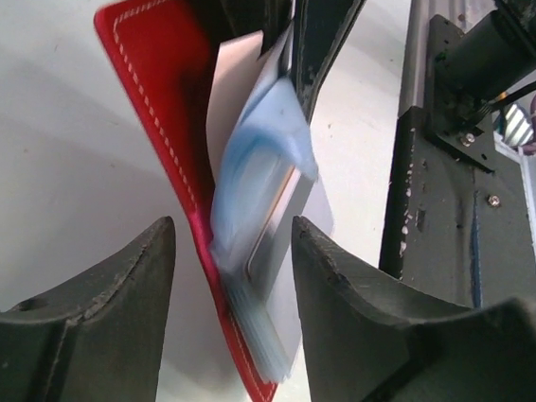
What's the lateral misalignment of the red card holder located at <163, 30> relative to the jaws? Give it in millimeters.
Answer:
19 mm left
What's the approach distance from the fingertips to the red card holder located at <163, 30>? Give it in millimeters.
Answer:
roughly 22 mm
